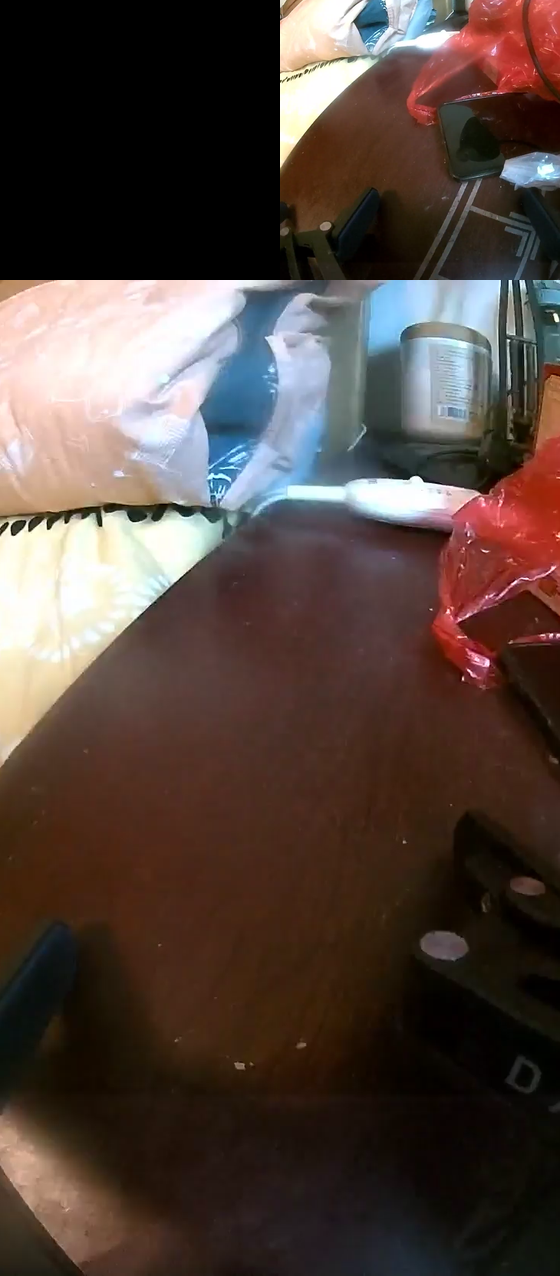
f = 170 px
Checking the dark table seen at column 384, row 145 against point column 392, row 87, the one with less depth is the dark table seen at column 384, row 145.
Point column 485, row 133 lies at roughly 14cm from the camera.
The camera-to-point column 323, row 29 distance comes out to 29cm.
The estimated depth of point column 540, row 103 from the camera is 16cm.
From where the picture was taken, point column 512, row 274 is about 7cm away.
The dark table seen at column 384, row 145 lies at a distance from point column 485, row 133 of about 9cm.
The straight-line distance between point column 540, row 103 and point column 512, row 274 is 18cm.
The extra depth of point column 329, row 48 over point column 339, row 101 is 11cm.
